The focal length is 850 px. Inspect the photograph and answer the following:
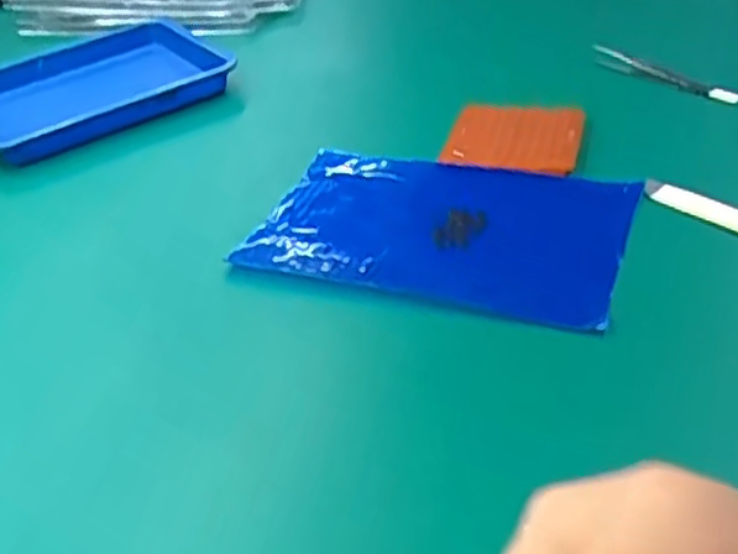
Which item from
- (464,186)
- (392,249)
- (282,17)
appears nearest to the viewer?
(392,249)

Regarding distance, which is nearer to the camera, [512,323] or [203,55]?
[512,323]

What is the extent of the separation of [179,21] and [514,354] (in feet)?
1.853

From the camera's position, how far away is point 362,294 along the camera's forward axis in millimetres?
474

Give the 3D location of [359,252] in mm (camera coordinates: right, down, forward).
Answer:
(-6, -15, 519)

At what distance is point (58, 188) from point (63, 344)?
19.9cm

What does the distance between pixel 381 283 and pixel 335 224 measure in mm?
81

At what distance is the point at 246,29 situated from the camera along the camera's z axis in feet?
2.803

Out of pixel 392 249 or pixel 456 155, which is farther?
pixel 456 155

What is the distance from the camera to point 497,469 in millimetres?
434

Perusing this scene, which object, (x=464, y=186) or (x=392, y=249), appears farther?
(x=464, y=186)

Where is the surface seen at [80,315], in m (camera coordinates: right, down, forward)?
(-0.163, 0.022, 0.484)

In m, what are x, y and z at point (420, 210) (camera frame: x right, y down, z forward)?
(0.033, -0.042, 0.542)

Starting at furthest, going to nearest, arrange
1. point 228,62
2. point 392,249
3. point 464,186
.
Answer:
point 228,62
point 464,186
point 392,249

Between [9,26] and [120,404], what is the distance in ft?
2.044

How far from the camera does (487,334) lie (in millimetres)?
451

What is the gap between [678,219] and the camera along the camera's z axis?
20.12 inches

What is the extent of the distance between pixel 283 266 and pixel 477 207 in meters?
0.132

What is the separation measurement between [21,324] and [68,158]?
0.216m

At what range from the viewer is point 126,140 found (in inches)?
26.61

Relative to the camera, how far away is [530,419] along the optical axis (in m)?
0.456

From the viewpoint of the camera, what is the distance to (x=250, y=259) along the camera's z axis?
51.3 cm

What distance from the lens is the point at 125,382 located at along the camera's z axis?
17.43 inches
